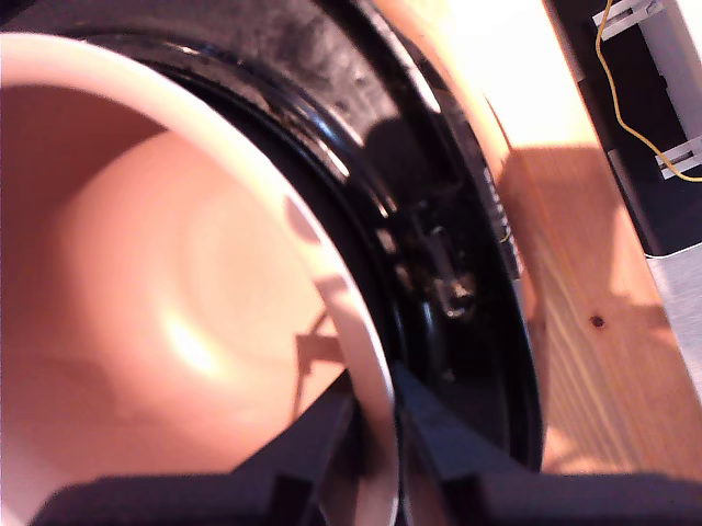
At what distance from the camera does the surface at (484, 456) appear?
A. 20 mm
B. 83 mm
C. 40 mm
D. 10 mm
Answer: B
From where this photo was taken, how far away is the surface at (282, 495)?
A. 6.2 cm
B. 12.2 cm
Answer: A
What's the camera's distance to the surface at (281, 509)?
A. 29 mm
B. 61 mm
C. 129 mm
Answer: B
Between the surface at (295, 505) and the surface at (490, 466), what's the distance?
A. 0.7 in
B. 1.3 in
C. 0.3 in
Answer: B
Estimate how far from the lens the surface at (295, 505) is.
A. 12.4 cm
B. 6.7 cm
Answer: B
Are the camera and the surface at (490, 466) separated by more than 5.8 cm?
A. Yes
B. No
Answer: A
